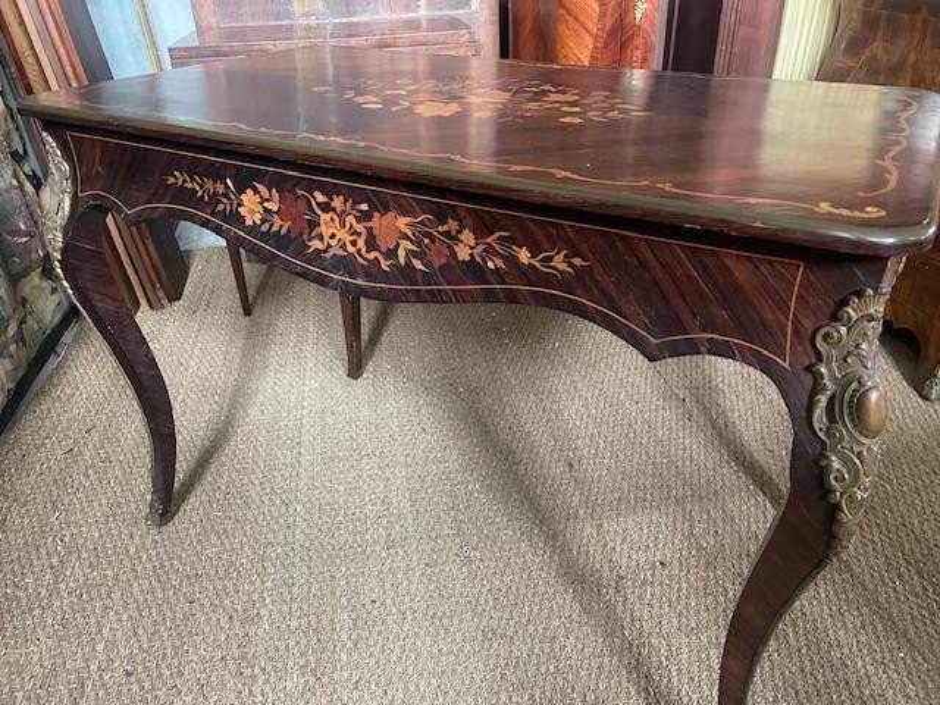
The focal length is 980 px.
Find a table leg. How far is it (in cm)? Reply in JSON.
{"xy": [124, 347], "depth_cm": 175.0}
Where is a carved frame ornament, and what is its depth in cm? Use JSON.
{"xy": [849, 407], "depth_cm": 107.5}
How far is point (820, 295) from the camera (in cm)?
106.7
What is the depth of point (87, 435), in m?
2.21
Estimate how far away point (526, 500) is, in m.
1.97
